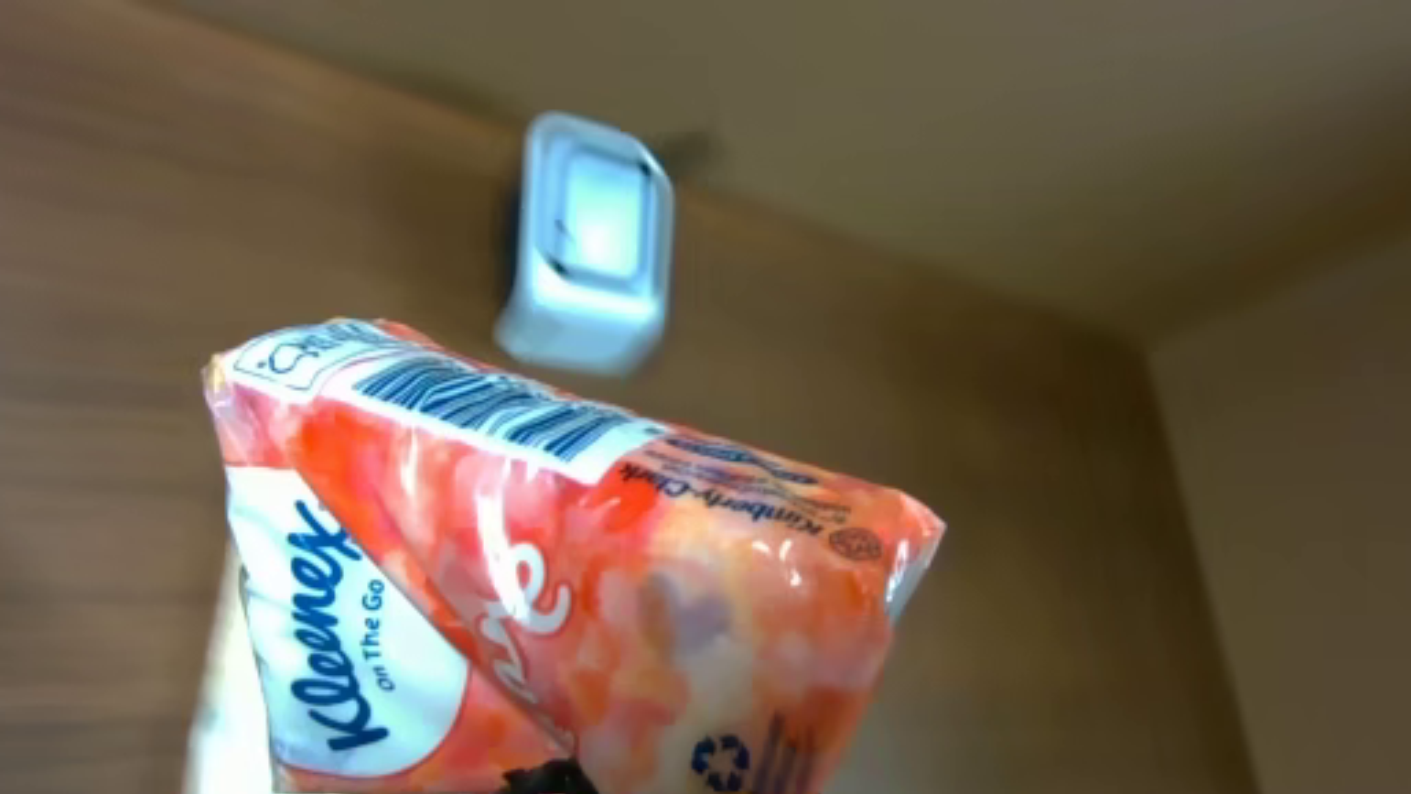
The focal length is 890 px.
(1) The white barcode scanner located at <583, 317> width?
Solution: roughly 9.6 cm
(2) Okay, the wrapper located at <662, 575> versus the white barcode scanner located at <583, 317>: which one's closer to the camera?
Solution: the wrapper
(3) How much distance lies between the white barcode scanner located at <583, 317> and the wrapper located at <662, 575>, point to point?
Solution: roughly 47.3 cm
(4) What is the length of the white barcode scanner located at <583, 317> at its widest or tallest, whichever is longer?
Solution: roughly 14.5 cm
